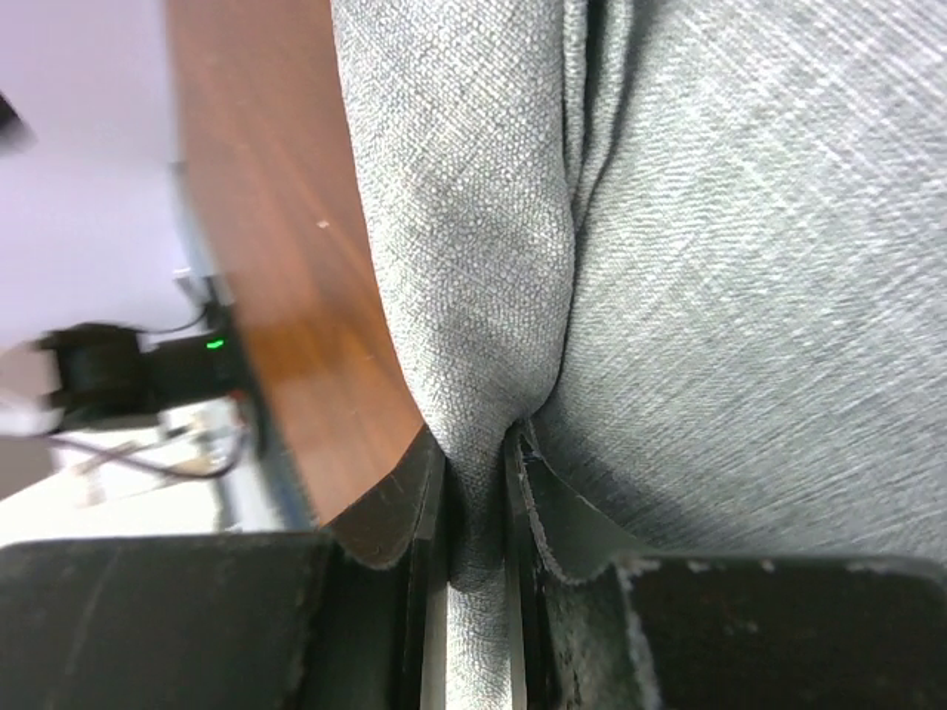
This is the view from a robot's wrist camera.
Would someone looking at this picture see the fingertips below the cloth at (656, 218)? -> yes
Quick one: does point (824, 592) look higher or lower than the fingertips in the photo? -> lower
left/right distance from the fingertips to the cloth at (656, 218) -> 3.1 cm right
